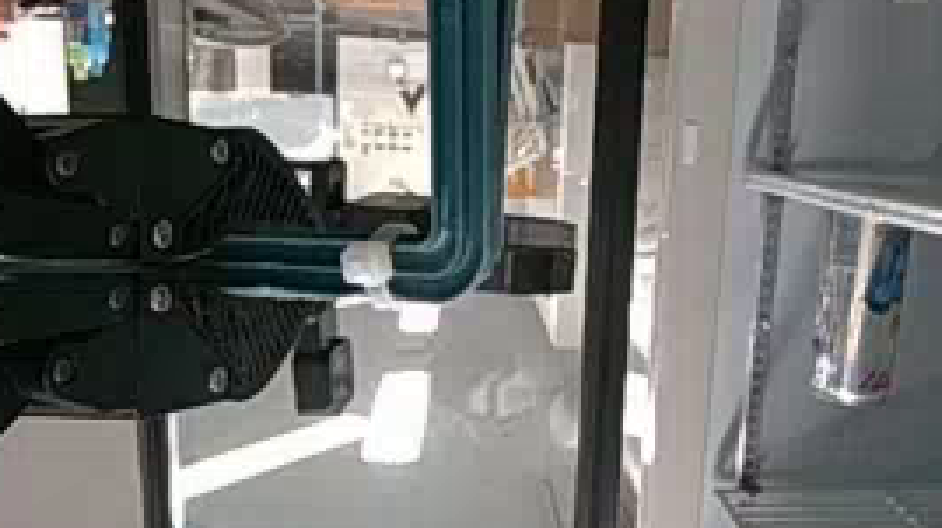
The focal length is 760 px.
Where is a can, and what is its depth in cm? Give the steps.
Location: (863, 277)
Endpoints: (820, 306), (897, 315)
Size in pixels = √((897 - 820)² + (315 - 306)²) = 78 px
Real size ≈ 4.9 cm
Depth = focal length · real size / size in pixels = 760 · 4.9 / 78 = 47.7 cm
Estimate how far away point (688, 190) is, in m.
0.64
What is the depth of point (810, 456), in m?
0.70
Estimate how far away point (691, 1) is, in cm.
61.3
